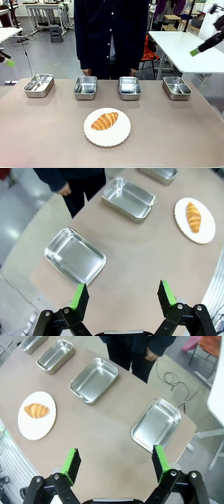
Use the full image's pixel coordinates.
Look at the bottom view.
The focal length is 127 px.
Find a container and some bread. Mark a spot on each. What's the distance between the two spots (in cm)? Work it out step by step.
Container: at (156, 424), depth ≈ 47.6 cm
Bread: at (36, 410), depth ≈ 47.1 cm
Gap across the image ≈ 49.6 cm
Depth gap = 47.6 - 47.1 = 0.5 cm
Total distance = √(gap across the image² + depth gap²) = √(49.6² + 0.5²) = 49.6 cm
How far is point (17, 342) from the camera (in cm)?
166.3
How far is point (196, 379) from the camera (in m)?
1.45
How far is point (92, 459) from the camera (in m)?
0.46
